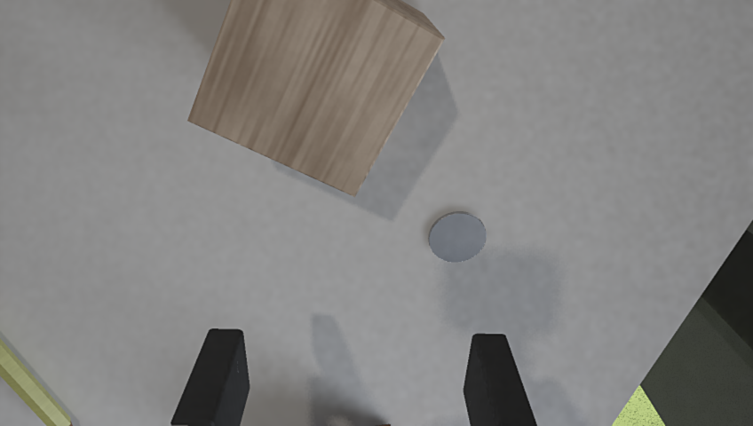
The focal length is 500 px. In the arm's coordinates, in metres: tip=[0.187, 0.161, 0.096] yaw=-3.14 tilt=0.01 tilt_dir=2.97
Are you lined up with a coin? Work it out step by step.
Coin: pixel (457, 236)
Spot straight below the gripper: (358, 234)
Error right in the picture ≈ 0.040 m
Error up in the picture ≈ 0.001 m
Picture right, in the arm's axes = (cos(yaw), sin(yaw)) = (cos(-3.14), sin(-3.14)) = (-1.000, -0.002)
Picture up, in the arm's axes = (-sin(yaw), cos(yaw)) = (0.002, -1.000)
Move = error right × picture right + error up × picture up = 0.040 × (-1.000, -0.002) + 0.001 × (0.002, -1.000) = (-0.040, -0.001) m
New position = tip + move = (0.187, 0.161) + (-0.040, -0.001) = (0.147, 0.160) m
Distance to move = √((-0.040)² + (-0.001)²) = 0.040 m
Lined up (within 0.02 m)? 0.040 ≥ 0.02, so no
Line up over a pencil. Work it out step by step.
Pencil: pixel (30, 390)
Spot straight below the gripper: (358, 234)
Error right in the picture ≈ -0.152 m
Error up in the picture ≈ -0.084 m
Picture right, in the arm's axes = (cos(yaw), sin(yaw)) = (cos(-3.14), sin(-3.14)) = (-1.000, -0.002)
Picture up, in the arm's axes = (-sin(yaw), cos(yaw)) = (0.002, -1.000)
Move = error right × picture right + error up × picture up = -0.152 × (-1.000, -0.002) + (-0.084) × (0.002, -1.000) = (0.152, 0.084) m
New position = tip + move = (0.187, 0.161) + (0.152, 0.084) = (0.339, 0.245) m
Distance to move = √(0.152² + 0.084²) = 0.174 m
Already lined up (within 0.02 m)? 0.174 ≥ 0.02, so no
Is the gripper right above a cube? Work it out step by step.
Cube: pixel (315, 81)
Spot straight below the gripper: (358, 234)
Error right in the picture ≈ -0.013 m
Error up in the picture ≈ 0.075 m
Picture right, in the arm's axes = (cos(yaw), sin(yaw)) = (cos(-3.14), sin(-3.14)) = (-1.000, -0.002)
Picture up, in the arm's axes = (-sin(yaw), cos(yaw)) = (0.002, -1.000)
Move = error right × picture right + error up × picture up = -0.013 × (-1.000, -0.002) + 0.075 × (0.002, -1.000) = (0.013, -0.075) m
New position = tip + move = (0.187, 0.161) + (0.013, -0.075) = (0.200, 0.086) m
Distance to move = √(0.013² + (-0.075)²) = 0.076 m
Lined up (within 0.02 m)? 0.076 ≥ 0.02, so no
